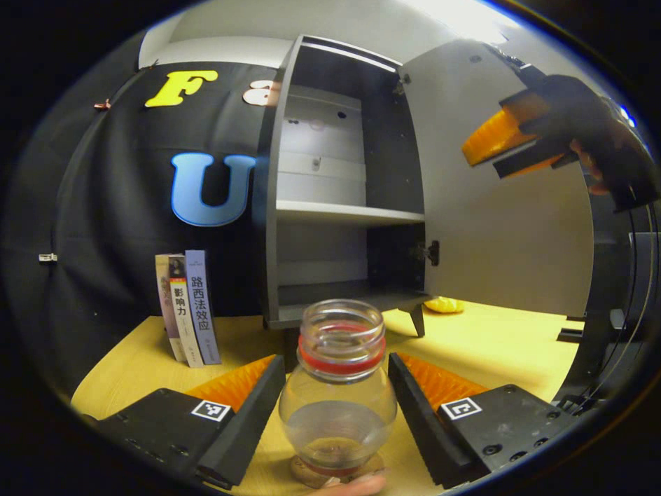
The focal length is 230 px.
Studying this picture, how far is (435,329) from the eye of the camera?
574 mm

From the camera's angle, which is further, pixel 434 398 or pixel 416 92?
pixel 416 92

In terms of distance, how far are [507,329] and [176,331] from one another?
2.876 ft

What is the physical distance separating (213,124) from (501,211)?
3.207 ft

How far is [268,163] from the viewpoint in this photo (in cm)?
33.1

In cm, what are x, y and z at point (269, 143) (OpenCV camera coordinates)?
(-10.2, -20.1, 33.1)

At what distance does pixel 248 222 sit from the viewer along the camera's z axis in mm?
745

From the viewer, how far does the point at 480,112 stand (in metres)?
0.308

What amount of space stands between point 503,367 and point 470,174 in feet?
1.570

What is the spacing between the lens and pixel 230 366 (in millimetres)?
398

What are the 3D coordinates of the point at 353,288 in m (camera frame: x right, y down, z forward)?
(0.064, 0.125, 0.600)

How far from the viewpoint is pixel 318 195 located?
0.688 m

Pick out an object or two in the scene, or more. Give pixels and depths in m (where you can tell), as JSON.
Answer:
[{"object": "grey cabinet", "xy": [342, 213], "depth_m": 0.392}, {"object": "clear glass bottle", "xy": [337, 388]}, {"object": "round coaster", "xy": [336, 473]}]

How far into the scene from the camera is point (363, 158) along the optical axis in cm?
75.4

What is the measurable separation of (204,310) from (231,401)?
0.354 metres

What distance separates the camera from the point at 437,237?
467 mm

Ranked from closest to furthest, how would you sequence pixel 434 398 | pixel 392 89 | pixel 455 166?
1. pixel 434 398
2. pixel 455 166
3. pixel 392 89

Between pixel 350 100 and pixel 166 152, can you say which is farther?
pixel 350 100
